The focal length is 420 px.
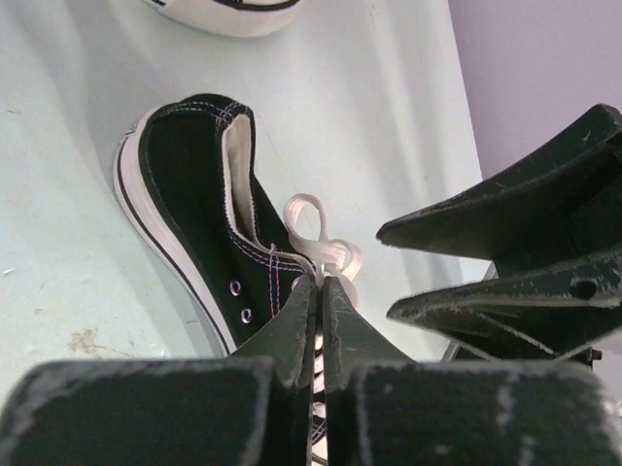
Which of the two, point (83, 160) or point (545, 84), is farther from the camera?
point (545, 84)

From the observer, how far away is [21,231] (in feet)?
0.56

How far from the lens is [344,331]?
9.2 centimetres

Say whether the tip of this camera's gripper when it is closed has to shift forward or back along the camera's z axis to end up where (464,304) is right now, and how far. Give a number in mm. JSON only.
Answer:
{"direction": "forward", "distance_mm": 25}

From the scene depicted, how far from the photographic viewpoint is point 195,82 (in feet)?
0.79

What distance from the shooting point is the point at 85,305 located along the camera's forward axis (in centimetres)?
18.9

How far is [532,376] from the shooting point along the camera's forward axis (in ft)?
0.11

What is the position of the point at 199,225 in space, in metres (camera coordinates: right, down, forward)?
(-0.051, -0.003, 0.196)

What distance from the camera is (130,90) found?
21.1 centimetres

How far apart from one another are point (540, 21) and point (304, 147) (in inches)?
19.22

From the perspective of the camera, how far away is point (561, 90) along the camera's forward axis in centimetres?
60.4

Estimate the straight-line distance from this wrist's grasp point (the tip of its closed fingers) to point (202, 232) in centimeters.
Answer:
7.4

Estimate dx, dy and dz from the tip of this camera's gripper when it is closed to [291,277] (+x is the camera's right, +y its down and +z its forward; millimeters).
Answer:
(-13, 4, 58)

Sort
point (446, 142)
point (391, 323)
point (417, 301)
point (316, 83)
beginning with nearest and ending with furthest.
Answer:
1. point (417, 301)
2. point (316, 83)
3. point (391, 323)
4. point (446, 142)

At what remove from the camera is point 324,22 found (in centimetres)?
34.2

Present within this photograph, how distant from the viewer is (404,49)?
45.9cm

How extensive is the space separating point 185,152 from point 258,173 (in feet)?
0.30

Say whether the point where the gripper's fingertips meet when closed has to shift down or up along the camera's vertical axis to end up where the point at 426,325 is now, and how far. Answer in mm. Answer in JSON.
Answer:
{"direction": "down", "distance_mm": 25}

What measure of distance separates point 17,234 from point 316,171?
0.20 m

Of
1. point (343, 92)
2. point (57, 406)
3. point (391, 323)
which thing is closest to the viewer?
point (57, 406)

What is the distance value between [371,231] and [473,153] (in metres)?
0.34

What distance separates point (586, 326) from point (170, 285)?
7.75 inches

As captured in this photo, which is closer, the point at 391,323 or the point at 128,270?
the point at 128,270

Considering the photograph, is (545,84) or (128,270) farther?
(545,84)

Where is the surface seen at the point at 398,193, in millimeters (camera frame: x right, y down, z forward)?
(92, -41, 432)

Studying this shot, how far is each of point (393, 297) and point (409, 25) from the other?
31.1cm

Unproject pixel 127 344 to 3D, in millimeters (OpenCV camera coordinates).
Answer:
(-88, 53, 203)
